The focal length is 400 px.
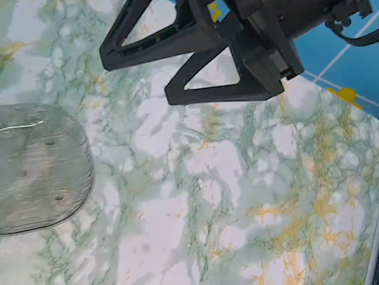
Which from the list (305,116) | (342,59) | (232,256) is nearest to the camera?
(232,256)

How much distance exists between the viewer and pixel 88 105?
499mm

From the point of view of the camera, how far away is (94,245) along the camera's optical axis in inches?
16.11

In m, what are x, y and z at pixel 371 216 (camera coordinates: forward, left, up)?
(0.505, -0.238, -0.091)

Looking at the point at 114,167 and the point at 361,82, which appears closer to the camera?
the point at 114,167

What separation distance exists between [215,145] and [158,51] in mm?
284

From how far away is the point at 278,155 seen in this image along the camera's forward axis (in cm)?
52.3

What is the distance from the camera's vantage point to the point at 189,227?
0.443 m

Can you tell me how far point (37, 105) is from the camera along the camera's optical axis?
19.01 inches

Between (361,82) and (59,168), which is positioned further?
(361,82)

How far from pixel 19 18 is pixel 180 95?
1.211 feet

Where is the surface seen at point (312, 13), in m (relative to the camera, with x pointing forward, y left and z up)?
(0.231, -0.070, 0.067)

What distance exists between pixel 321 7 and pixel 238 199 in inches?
11.01

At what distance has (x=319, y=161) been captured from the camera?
53.3cm

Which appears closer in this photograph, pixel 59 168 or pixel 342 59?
pixel 59 168

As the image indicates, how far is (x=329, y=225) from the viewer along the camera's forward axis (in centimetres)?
48.4

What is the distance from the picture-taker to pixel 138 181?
46.0cm

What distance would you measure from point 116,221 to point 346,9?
300 mm

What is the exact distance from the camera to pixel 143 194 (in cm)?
45.2

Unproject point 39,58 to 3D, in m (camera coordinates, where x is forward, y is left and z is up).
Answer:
(0.520, 0.188, 0.097)

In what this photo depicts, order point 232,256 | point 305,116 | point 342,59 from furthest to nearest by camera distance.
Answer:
point 342,59, point 305,116, point 232,256

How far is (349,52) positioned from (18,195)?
0.499 meters

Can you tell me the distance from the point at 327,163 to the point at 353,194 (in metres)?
0.051
